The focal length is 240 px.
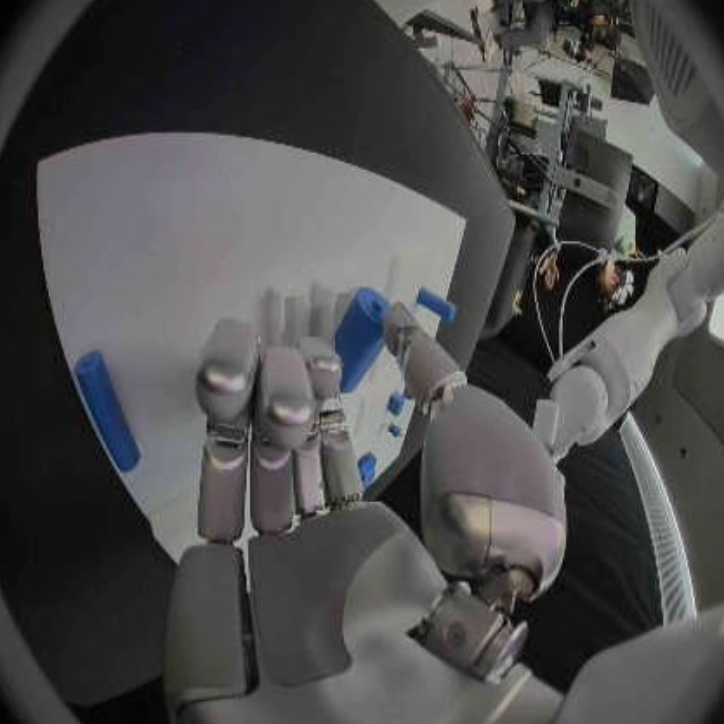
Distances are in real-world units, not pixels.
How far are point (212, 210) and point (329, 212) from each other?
69 mm

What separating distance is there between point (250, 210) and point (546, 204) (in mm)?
1398

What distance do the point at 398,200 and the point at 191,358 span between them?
0.170m

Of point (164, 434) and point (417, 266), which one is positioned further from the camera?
point (417, 266)

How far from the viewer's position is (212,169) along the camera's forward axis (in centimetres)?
7.7

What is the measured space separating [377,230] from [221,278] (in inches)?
4.51

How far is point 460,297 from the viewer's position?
39.1cm

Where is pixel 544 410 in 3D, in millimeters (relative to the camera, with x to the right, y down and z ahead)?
(228, 47, 238)

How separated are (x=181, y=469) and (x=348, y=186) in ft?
0.591

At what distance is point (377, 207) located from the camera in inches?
6.20

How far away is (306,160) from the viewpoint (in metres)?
0.108

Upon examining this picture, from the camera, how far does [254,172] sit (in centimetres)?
9.2

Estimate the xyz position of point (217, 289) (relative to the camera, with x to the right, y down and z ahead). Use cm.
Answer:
(-7.2, -3.0, 10.2)

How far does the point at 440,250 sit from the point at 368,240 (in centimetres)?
12.6

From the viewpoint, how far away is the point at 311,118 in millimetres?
101

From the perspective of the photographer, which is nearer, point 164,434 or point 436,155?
point 164,434

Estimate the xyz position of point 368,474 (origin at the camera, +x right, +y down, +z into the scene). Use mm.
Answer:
(10, 132, 326)

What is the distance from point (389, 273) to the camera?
0.650ft

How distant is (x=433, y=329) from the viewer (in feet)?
1.079

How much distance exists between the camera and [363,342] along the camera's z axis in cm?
16.1

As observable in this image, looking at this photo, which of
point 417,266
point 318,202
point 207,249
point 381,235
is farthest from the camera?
point 417,266

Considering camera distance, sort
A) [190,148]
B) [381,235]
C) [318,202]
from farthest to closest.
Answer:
[381,235], [318,202], [190,148]

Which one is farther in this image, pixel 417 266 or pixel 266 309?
pixel 417 266
